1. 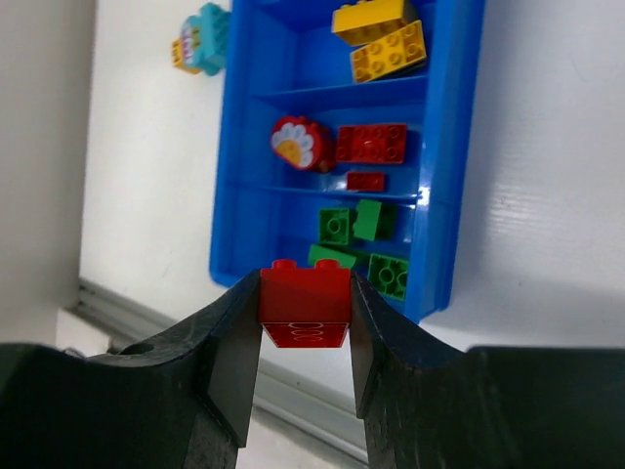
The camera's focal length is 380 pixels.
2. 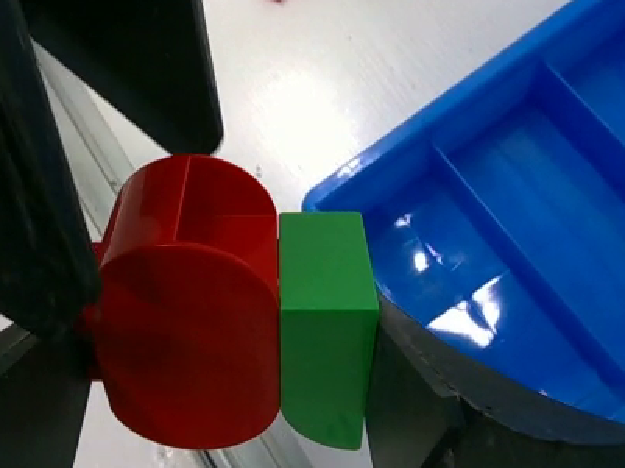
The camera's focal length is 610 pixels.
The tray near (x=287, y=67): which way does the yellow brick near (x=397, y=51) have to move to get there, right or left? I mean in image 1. Left.
